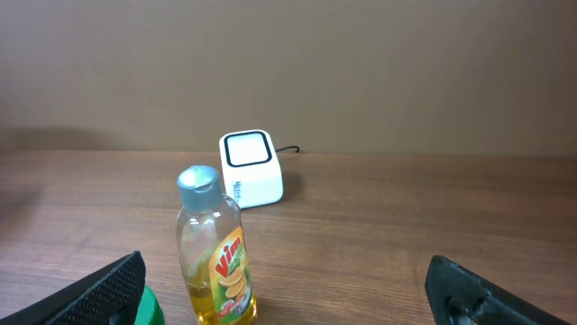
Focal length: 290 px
Q1. To get my fingers lined up with the bottle at pixel column 209, row 226, which way and how far do I move sideways in m? Format: JSON Positive means left.
A1. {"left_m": 0.060}

Q2. How far forward must the end effector still travel before its fingertips come level with the bottle at pixel column 209, row 226 in m? Format: JSON
A2. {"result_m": 0.115}

